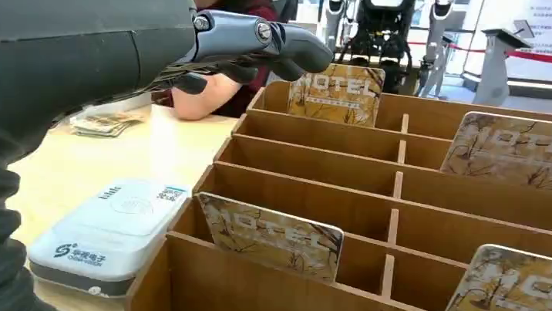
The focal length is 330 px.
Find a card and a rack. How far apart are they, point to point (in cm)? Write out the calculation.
Card: pixel (334, 94), depth ≈ 22.6 cm
Rack: pixel (350, 177), depth ≈ 20.1 cm
Difference in the image plane ≈ 5.5 cm
Depth difference = 22.6 - 20.1 = 2.5 cm
Distance = √(difference in the image plane² + depth difference²) = √(5.5² + 2.5²) = 6.0 cm
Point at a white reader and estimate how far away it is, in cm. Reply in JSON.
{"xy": [89, 254], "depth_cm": 24.3}
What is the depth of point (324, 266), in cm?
13.7
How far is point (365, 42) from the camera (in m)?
2.34
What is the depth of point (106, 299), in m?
0.24
